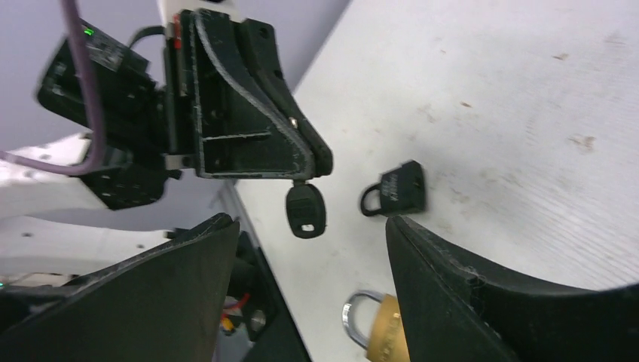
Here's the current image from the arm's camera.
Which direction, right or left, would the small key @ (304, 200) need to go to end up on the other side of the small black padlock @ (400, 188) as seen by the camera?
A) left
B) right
B
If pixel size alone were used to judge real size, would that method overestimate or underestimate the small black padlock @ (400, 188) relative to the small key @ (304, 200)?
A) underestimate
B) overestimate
A
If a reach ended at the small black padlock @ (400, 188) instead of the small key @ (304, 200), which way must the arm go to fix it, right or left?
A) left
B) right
A
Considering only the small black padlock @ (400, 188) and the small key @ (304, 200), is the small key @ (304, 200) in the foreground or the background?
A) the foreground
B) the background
A
